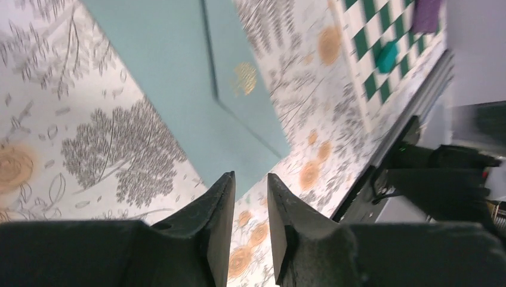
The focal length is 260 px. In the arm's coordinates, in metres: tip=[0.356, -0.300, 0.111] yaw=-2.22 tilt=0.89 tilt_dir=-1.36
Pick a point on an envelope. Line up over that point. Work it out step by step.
Envelope: pixel (178, 40)
Spot straight below the gripper: (178, 145)
Error right in the image ≈ 0.006 m
Error up in the image ≈ 0.087 m
Image right, in the arm's axes = (cos(yaw), sin(yaw)) = (cos(-2.22), sin(-2.22)) = (-0.605, -0.797)
Image up, in the arm's axes = (-sin(yaw), cos(yaw)) = (0.797, -0.605)
Move = error right * image right + error up * image up = 0.006 * (-0.605, -0.797) + 0.087 * (0.797, -0.605) = (0.066, -0.057) m
New position = tip + move = (0.356, -0.300) + (0.066, -0.057) = (0.422, -0.357) m
Length of the move = sqrt(0.066^2 + (-0.057)^2) = 0.087 m
Lined up already (within 0.02 m)? 0.087 >= 0.02, so no
